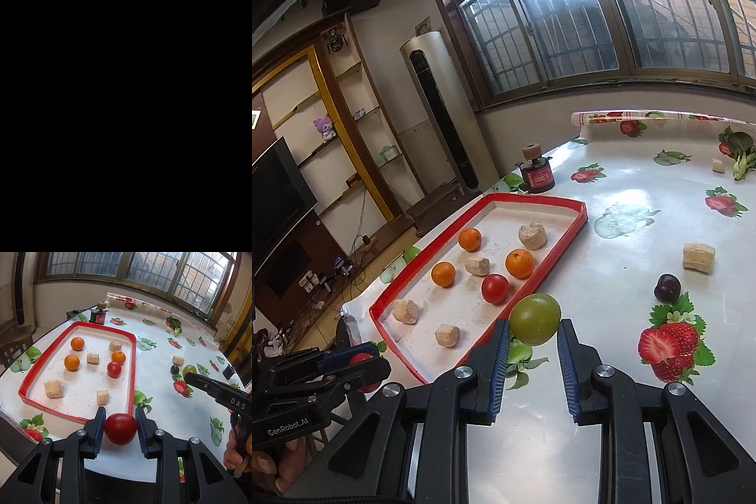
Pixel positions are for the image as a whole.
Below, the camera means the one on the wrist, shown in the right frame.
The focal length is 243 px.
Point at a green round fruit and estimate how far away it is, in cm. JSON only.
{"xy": [535, 319], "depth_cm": 11.4}
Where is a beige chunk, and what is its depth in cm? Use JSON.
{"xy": [699, 257], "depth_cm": 20.9}
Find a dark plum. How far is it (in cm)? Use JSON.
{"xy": [667, 287], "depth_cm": 20.1}
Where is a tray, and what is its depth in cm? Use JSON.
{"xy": [557, 248], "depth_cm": 27.7}
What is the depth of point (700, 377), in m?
0.149
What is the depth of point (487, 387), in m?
0.072
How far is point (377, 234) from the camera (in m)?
1.793
